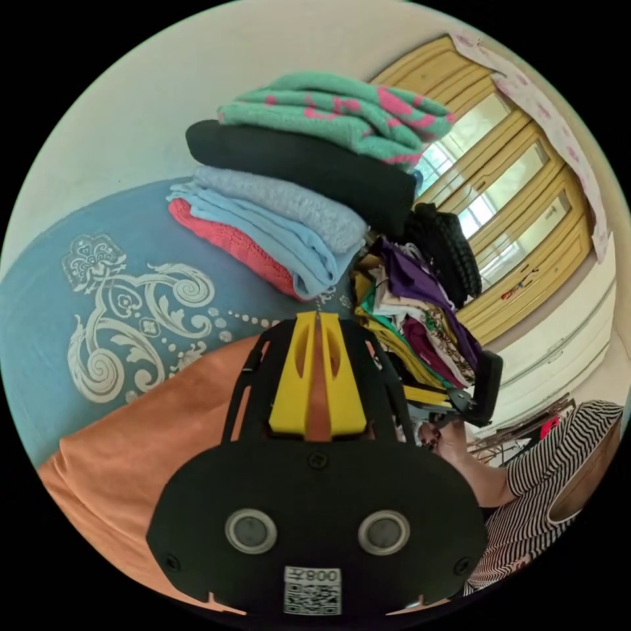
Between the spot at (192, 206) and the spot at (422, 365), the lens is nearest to the spot at (192, 206).
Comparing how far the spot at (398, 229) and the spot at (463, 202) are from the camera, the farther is the spot at (463, 202).
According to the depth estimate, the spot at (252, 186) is 31.3 centimetres from the camera.
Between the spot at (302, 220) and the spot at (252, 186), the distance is 13.5 centimetres.
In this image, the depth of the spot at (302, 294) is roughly 38.6 centimetres.
